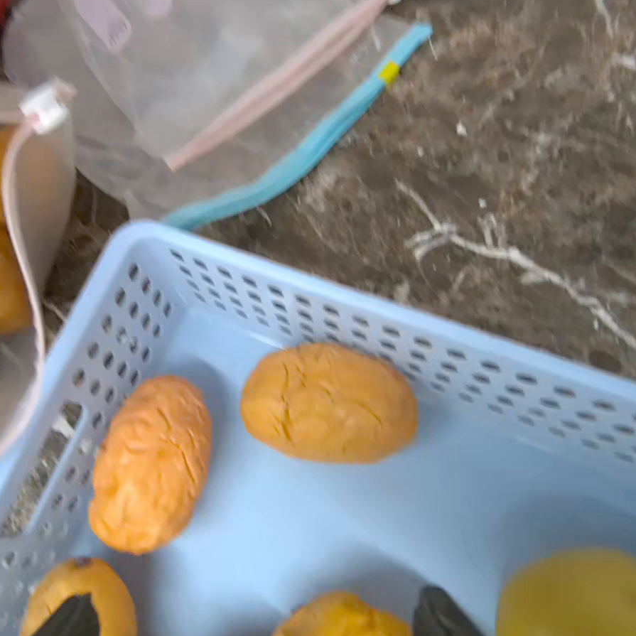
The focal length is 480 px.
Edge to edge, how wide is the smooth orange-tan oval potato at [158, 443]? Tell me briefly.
Close to 2.2 inches.
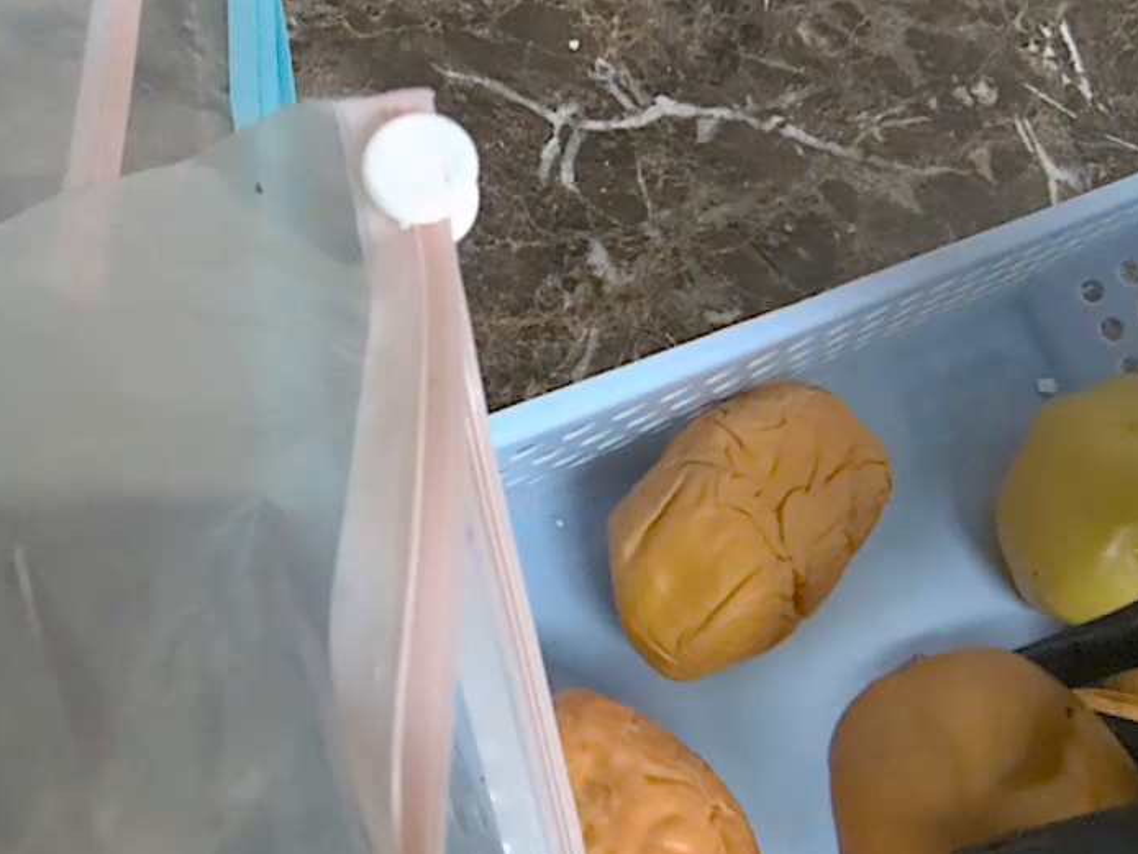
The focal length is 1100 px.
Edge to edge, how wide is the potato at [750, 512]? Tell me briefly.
Close to 2.1 inches.
